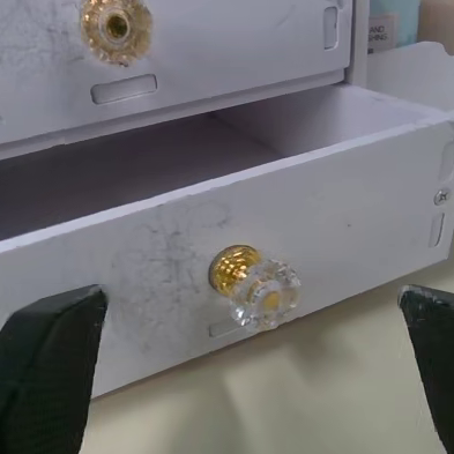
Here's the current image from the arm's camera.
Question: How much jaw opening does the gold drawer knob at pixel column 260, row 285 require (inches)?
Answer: Roughly 0.9 in.

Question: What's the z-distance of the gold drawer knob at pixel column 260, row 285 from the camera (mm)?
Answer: Roughly 106 mm.

